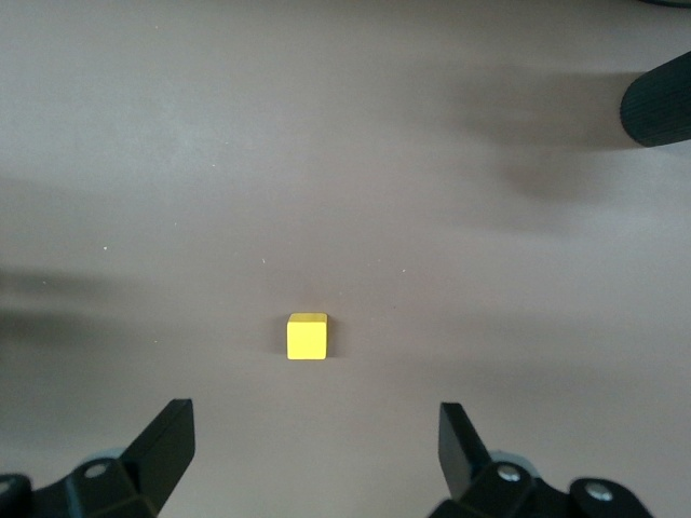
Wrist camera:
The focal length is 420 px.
Query: What is the distance between the camera and the yellow cube located at [307, 337] in cm? Roughly is fine.
Result: The yellow cube located at [307, 337] sits about 53 cm away.
Query: The yellow cube located at [307, 337] is how far from the spot at [257, 495] in cm? Roughly is fine.
Result: I'd say 28 cm.
Query: How far is it from the spot at [284, 400] over to the spot at [361, 148] in cm? Roughly is fine.
Result: Roughly 37 cm in a straight line.
Query: Distance from the spot at [591, 473] to the spot at [174, 64] in cm? Roughly is fine.
Result: Looks like 81 cm.
Query: From the camera, how far is the spot at [174, 64] in cm? Roughly is fine.
Result: Roughly 54 cm from the viewpoint.
Query: If I'm looking through this camera, how far away is the spot at [591, 473] in cm? Roughly is fine.
Result: Around 60 cm.
Query: What depth does the camera see the spot at [257, 495] at in cm? Roughly is fine.
Result: About 61 cm.
Query: What distance is the spot at [284, 400] from the camera at in cm? Roughly is fine.
Result: That's 59 cm.
